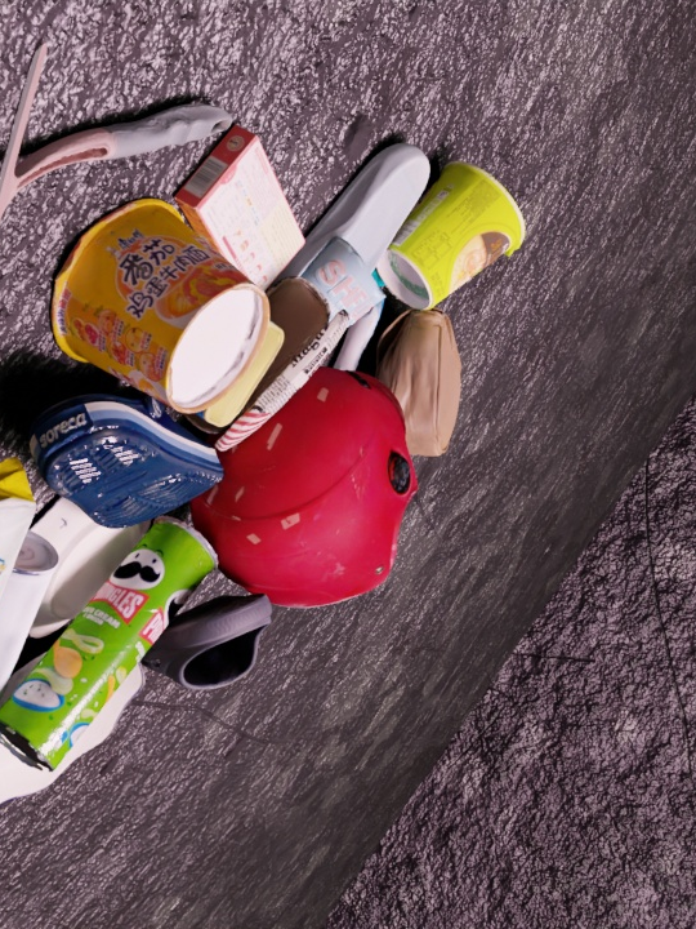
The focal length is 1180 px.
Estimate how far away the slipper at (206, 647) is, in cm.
113.1
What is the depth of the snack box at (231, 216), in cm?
96.4
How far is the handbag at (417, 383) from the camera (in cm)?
130.3
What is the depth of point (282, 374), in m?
0.98
